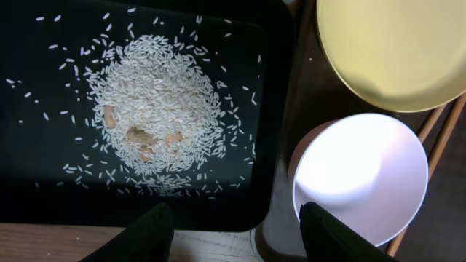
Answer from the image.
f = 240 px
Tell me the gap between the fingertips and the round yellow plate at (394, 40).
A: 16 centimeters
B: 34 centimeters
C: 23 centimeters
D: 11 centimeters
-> C
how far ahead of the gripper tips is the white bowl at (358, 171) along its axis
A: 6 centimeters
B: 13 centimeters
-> B
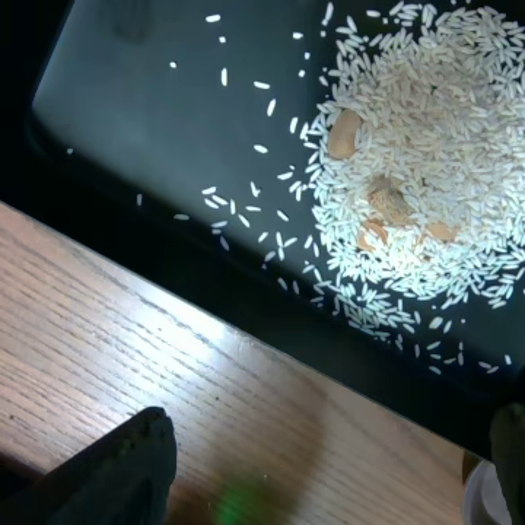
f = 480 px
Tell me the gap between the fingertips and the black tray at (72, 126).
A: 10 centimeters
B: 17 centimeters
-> B
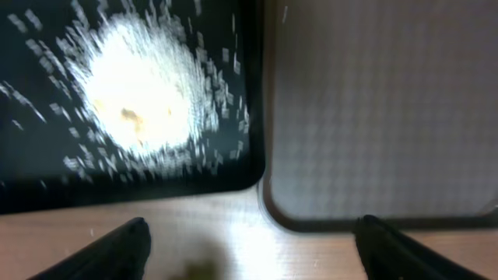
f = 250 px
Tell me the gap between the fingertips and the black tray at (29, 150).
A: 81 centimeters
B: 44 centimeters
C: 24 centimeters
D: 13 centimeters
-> C
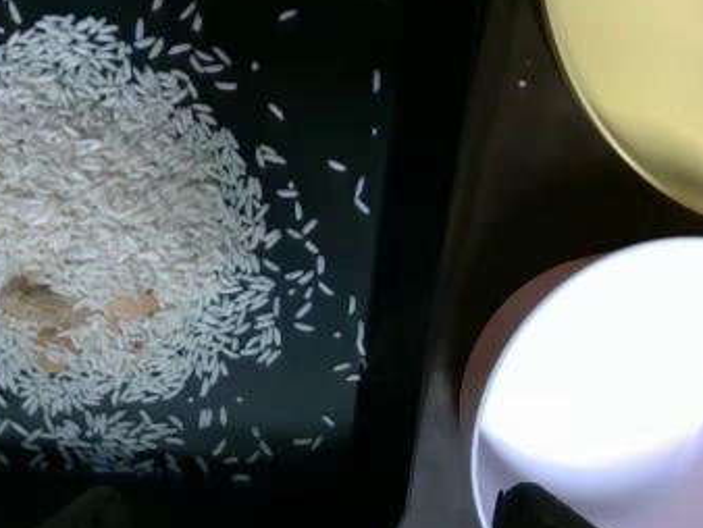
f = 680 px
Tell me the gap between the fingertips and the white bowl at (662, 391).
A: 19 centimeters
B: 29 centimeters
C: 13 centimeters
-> A
